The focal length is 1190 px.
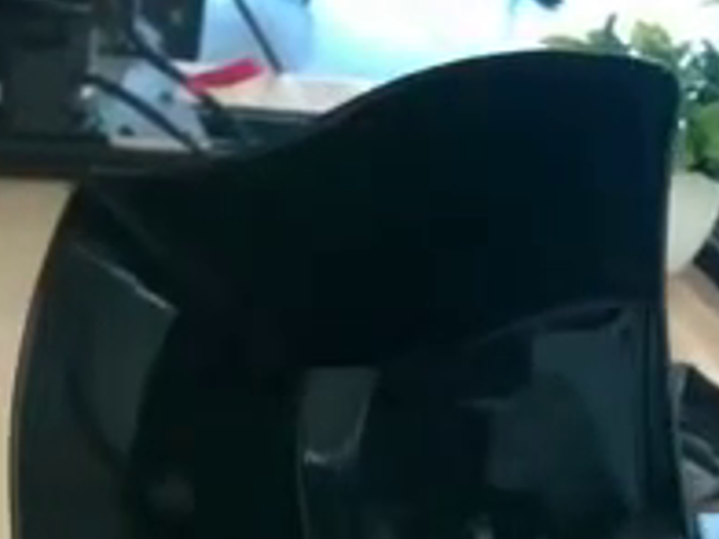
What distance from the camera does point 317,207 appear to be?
5.59 inches

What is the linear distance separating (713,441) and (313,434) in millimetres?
393

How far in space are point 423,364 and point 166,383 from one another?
1.22 inches

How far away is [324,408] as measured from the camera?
0.145 meters

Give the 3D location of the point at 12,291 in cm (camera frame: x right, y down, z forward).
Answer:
(-14.3, 1.1, 54.6)

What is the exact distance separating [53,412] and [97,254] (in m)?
0.019

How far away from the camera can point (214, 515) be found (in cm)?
14.6

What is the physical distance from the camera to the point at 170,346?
14.9cm

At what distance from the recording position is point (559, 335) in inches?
5.20

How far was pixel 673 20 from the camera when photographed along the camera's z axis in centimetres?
65.6

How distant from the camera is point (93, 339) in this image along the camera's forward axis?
150mm

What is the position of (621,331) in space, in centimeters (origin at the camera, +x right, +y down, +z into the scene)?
(2.8, 0.7, 12.5)

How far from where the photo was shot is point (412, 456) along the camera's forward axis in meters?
0.141

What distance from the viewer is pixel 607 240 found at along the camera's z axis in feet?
0.414

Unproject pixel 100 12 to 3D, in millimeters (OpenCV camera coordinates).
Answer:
(-120, -122, 625)
